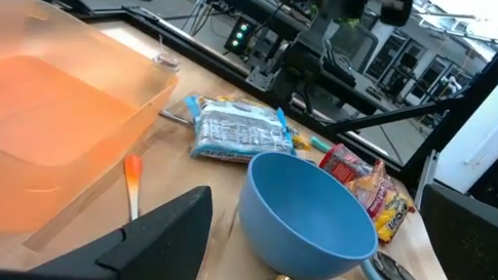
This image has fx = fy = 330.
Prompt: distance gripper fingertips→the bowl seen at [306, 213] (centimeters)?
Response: The bowl seen at [306, 213] is 29.8 cm away.

